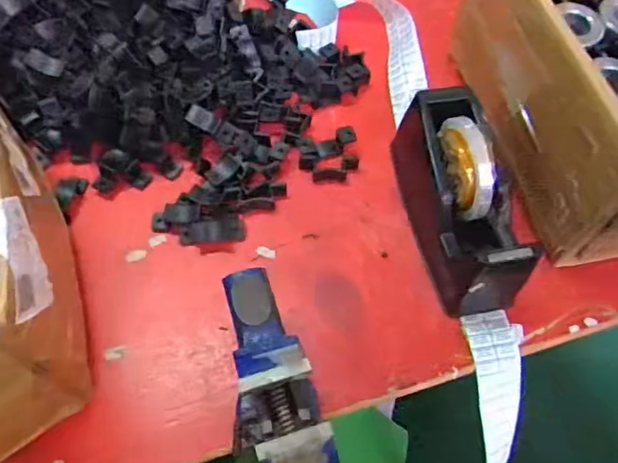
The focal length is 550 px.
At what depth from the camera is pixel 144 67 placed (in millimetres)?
552

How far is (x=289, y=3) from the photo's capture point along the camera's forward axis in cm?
70.7

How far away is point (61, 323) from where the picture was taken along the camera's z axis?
41.9 cm

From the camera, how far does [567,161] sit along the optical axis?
1.559 ft

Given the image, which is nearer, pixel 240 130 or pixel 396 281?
pixel 396 281

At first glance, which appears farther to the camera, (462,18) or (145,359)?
(462,18)

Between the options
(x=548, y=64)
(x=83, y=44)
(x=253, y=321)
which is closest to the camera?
(x=253, y=321)

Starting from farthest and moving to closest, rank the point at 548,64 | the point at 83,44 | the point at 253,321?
1. the point at 83,44
2. the point at 548,64
3. the point at 253,321

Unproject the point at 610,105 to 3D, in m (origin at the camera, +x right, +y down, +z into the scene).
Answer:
(0.227, -0.095, 0.415)

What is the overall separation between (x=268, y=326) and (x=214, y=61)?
0.956 feet

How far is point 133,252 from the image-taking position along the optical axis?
0.543 m

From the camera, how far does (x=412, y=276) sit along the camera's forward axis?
50.6cm

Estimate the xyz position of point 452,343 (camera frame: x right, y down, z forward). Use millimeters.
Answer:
(129, 101, 502)

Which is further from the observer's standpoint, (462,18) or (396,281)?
(462,18)

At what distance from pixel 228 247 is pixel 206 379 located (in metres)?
0.129

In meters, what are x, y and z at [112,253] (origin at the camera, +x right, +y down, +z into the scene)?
(-0.192, 0.021, 0.543)

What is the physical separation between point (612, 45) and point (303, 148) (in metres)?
0.338

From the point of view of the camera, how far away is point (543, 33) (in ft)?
1.531

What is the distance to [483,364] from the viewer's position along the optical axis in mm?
506

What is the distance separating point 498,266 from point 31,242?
1.326ft

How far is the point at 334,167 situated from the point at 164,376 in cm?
26.2

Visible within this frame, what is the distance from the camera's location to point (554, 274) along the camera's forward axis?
20.58 inches

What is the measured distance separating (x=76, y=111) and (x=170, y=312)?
0.731ft
